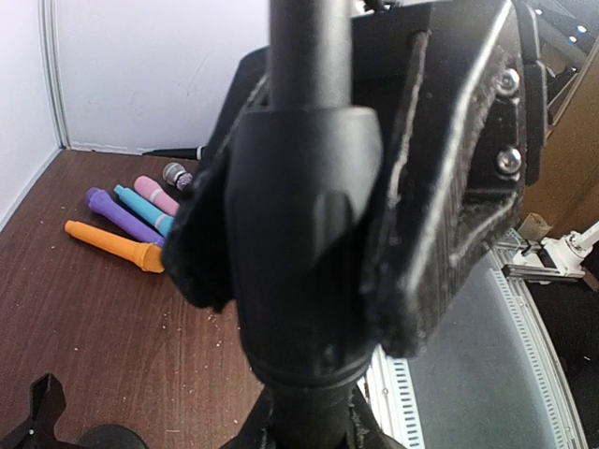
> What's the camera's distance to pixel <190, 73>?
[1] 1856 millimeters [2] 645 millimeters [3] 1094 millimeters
[2] 645 millimeters
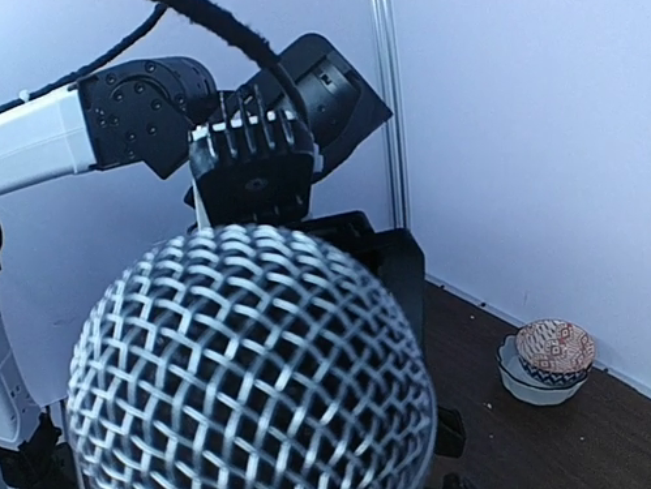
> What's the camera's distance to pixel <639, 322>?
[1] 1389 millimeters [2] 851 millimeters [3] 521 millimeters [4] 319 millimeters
[3] 521 millimeters
